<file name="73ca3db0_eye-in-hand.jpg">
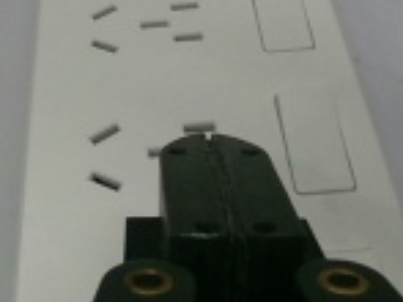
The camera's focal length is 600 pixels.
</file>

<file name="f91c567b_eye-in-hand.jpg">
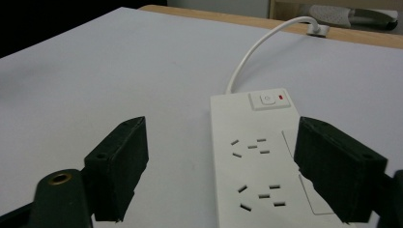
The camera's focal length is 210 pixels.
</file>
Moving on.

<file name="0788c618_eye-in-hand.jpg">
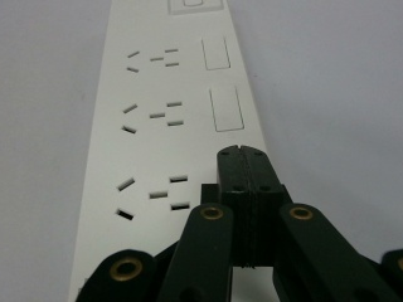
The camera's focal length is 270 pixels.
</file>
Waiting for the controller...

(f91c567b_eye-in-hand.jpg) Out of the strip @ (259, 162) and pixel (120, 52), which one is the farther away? pixel (120, 52)
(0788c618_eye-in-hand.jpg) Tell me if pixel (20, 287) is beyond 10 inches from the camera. No
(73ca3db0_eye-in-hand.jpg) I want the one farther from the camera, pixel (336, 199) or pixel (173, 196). pixel (336, 199)
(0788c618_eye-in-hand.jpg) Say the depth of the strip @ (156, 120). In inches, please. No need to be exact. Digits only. 6
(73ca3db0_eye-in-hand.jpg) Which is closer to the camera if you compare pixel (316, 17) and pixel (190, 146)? pixel (190, 146)
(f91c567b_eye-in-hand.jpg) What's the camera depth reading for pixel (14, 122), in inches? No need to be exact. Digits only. 11
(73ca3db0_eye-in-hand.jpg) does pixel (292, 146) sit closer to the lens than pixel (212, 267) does No
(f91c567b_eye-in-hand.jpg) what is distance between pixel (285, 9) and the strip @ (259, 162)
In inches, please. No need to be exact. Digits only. 64
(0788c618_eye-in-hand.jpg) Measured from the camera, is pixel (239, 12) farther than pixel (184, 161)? Yes
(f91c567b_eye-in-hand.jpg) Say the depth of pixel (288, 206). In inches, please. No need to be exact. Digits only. 6
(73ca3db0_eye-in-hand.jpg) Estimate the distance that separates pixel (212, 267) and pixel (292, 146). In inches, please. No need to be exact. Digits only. 3
